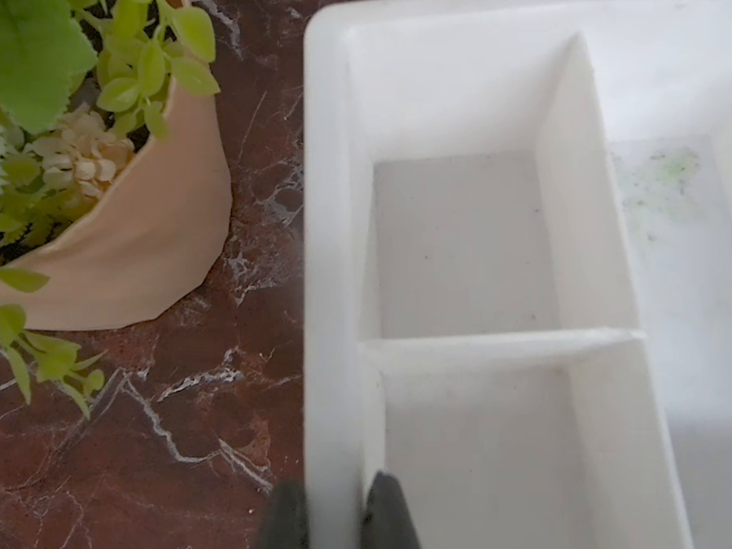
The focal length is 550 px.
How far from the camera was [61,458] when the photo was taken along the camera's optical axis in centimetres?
35.0

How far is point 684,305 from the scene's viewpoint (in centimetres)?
17.1

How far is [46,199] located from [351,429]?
0.165m

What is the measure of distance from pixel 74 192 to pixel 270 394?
0.626 ft

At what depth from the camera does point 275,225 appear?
38.4cm

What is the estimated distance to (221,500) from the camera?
346 mm

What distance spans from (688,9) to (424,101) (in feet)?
0.225

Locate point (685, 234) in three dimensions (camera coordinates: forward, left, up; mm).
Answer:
(174, -98, 13)

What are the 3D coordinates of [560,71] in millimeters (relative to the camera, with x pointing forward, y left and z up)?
(148, -53, 53)

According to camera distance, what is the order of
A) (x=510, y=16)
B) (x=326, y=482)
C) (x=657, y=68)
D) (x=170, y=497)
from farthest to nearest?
(x=170, y=497) → (x=657, y=68) → (x=510, y=16) → (x=326, y=482)

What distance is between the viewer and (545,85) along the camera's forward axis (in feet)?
0.498

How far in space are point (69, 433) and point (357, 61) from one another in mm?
321

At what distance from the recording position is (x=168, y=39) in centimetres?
20.5

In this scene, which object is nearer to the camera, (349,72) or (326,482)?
(326,482)

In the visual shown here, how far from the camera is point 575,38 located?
139 mm

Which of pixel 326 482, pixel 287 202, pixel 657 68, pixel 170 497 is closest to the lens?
pixel 326 482

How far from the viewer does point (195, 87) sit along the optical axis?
0.571ft

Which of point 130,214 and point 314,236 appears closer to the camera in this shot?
point 314,236

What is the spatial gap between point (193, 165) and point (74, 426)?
0.655 feet

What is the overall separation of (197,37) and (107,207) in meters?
0.080

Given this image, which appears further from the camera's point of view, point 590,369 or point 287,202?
point 287,202

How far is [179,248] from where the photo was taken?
284 mm

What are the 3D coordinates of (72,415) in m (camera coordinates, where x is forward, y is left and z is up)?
(0.356, 0.189, -0.083)
